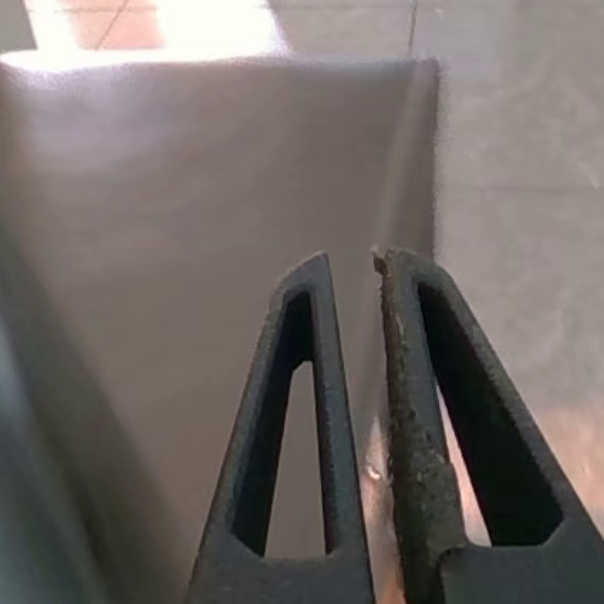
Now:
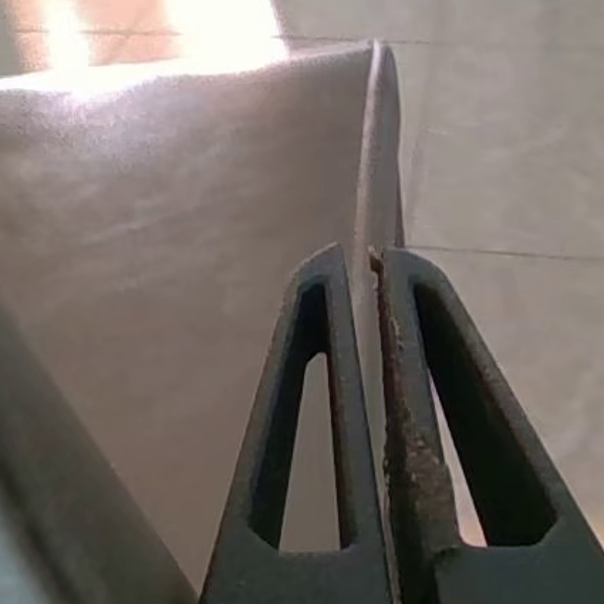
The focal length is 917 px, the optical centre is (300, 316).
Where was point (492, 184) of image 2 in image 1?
[472, 128]
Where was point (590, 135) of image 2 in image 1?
[562, 81]
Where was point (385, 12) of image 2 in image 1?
out of view
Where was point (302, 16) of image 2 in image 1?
out of view
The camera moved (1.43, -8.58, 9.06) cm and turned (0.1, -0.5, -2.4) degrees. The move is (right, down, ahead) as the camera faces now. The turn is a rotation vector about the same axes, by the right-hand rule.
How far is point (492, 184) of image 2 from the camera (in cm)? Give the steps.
In image 1: (472, 128)
Lens distortion: small
With the camera's turn undone = (472, 128) rotated by (-0.1, 0.5, 2.4) degrees = (488, 137)
Parallax in y = 137 - 184 = -47 px
Pixels from centre = 137 - 316 = -179 px
Depth = (focal length × move down - pixels from centre × move ahead) / parallax = (917 × (-8.58) - (-179) × 9.06) / (-47) = (-7867.86 - (-1621.74)) / (-47) = -6246.12 / (-47) = 132.9 cm
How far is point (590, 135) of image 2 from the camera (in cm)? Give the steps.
In image 1: (562, 81)
Lens distortion: small
With the camera's turn undone = (562, 81) rotated by (-0.1, 0.5, 2.4) degrees = (580, 93)
Parallax in y = 93 - 135 = -42 px
Pixels from centre = 93 - 316 = -223 px
Depth = (focal length × move down - pixels from centre × move ahead) / parallax = (917 × (-8.58) - (-223) × 9.06) / (-42) = (-7867.86 - (-2020.38)) / (-42) = -5847.48 / (-42) = 139.2 cm
